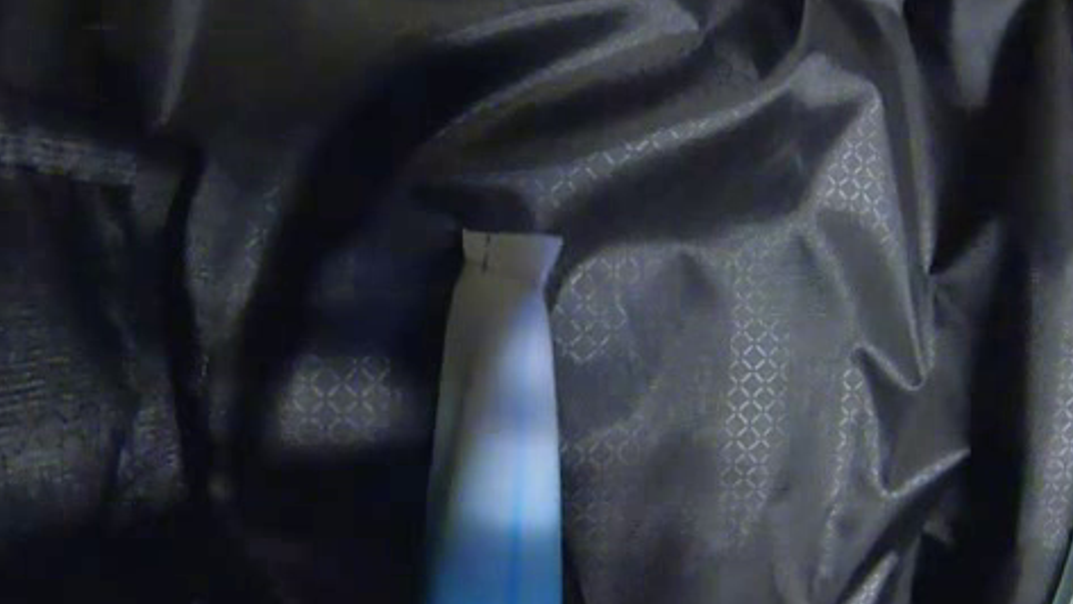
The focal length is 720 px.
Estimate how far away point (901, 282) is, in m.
0.155
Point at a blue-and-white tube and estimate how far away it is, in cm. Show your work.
Position in the image: (493, 546)
Endpoints: (430, 524), (563, 534)
Apparent span = sqrt((563 - 430)^2 + (534 - 524)^2) = 133 px
Real span ≈ 2.3 cm
Distance = focal length * real span / apparent span = 720 * 2.3 / 133 = 12.5 cm
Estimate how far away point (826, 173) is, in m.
0.150
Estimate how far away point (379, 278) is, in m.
0.136
